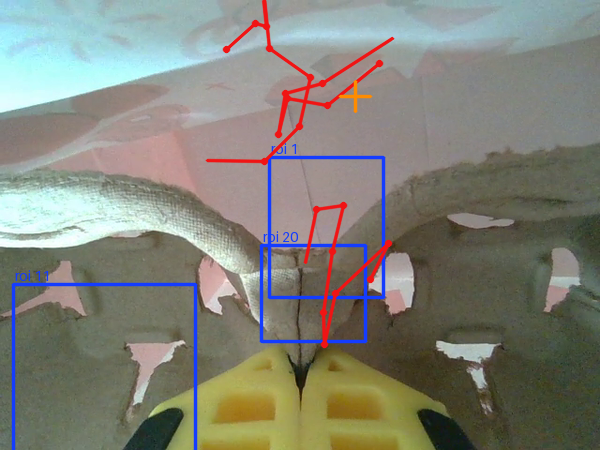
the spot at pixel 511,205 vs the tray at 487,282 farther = the tray at 487,282
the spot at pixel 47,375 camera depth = 11.6 centimeters
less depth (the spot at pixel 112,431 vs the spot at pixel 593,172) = the spot at pixel 593,172
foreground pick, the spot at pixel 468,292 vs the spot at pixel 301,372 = the spot at pixel 301,372
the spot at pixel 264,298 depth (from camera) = 8.7 centimeters
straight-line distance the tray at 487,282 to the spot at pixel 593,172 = 4.2 centimeters
